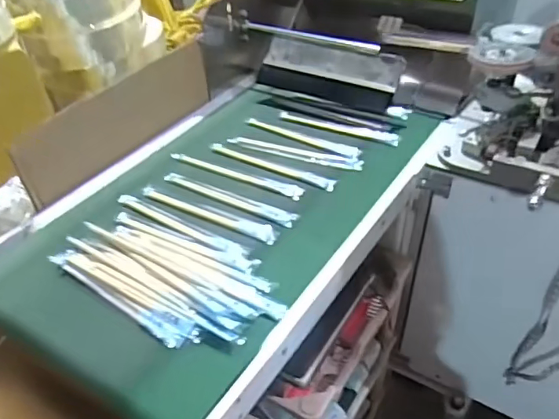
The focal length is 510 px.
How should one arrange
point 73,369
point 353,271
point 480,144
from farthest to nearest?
point 480,144, point 353,271, point 73,369

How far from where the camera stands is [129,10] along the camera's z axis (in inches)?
59.33

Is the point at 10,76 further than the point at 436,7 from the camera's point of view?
Yes

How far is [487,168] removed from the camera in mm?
742

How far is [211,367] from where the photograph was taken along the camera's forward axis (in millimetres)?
506

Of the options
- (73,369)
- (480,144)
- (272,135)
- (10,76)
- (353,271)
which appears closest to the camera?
(73,369)

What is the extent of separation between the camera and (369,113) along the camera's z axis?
0.876 meters

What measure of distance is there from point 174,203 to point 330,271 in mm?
250

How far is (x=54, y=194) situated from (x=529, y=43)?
0.748m

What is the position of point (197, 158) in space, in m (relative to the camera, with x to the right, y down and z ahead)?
(-0.132, -0.080, 0.807)

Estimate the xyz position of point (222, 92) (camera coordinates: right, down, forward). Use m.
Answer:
(-0.110, -0.223, 0.980)

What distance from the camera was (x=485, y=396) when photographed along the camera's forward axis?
0.988m

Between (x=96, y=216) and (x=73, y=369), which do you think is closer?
(x=73, y=369)

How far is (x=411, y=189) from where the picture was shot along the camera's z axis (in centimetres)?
78.1

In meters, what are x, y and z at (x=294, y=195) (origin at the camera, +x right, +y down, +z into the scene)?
(0.020, -0.019, 0.726)

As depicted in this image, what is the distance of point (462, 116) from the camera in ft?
2.902

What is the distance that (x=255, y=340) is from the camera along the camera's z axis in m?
0.527

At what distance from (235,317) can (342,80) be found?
1.686ft

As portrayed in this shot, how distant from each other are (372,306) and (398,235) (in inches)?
4.88

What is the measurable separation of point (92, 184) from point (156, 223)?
0.165 meters

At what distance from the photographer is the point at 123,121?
836mm

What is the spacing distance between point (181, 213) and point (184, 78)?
312 mm
